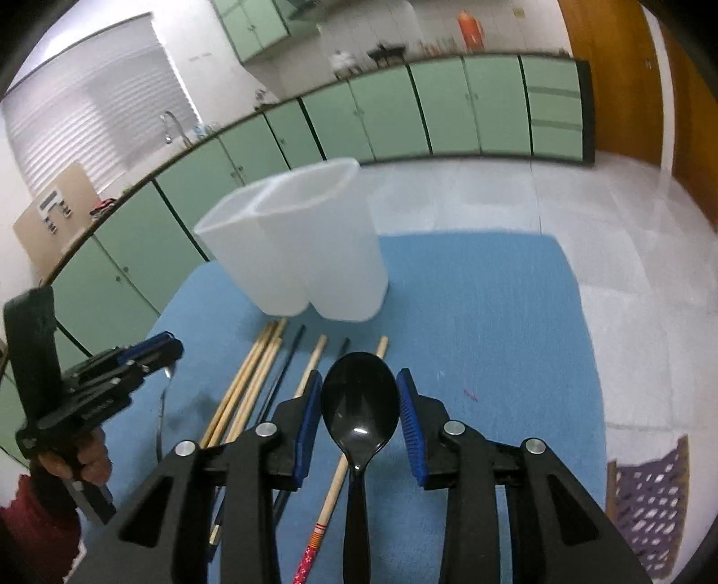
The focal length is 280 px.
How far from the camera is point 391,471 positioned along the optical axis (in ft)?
0.480

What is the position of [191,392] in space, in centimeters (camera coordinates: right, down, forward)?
(-17.8, 9.2, 24.4)

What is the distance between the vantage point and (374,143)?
1.864 metres

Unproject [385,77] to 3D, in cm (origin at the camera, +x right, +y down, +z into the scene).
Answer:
(17.5, -154.7, 138.4)

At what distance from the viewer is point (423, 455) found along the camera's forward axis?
2.73 inches

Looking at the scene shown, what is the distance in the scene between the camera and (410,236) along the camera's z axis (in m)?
0.302

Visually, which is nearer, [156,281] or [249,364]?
[249,364]

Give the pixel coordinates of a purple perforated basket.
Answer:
[646, 508]

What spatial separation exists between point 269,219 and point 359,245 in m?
0.065

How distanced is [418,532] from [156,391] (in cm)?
32.6

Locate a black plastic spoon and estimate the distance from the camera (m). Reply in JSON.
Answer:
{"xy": [359, 407], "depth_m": 0.104}

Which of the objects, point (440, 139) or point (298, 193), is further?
point (440, 139)

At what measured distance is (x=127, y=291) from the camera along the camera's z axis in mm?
1026

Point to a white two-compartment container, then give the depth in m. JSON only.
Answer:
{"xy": [305, 256], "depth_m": 0.184}

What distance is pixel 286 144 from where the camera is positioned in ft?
5.754

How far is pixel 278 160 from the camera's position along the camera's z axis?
1.725 meters

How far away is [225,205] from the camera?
23.2cm

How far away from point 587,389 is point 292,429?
183mm

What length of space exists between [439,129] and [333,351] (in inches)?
75.25

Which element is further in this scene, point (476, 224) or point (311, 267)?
point (476, 224)
